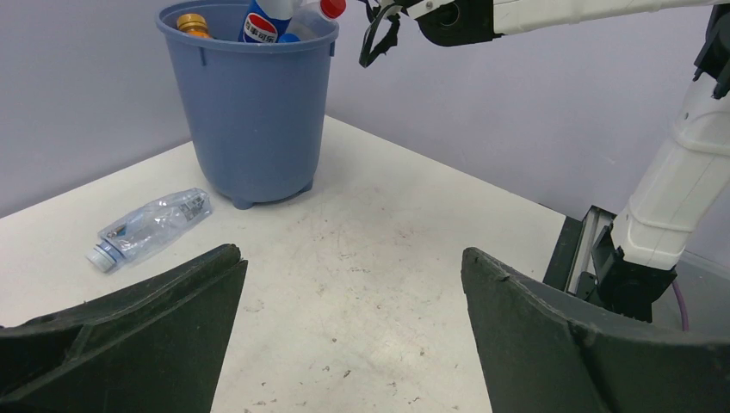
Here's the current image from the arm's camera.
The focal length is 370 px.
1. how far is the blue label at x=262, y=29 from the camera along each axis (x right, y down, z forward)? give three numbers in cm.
(-12.7, -22.9, 46.6)
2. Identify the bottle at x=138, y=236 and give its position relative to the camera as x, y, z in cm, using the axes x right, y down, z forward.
(-31.8, 3.5, 52.3)
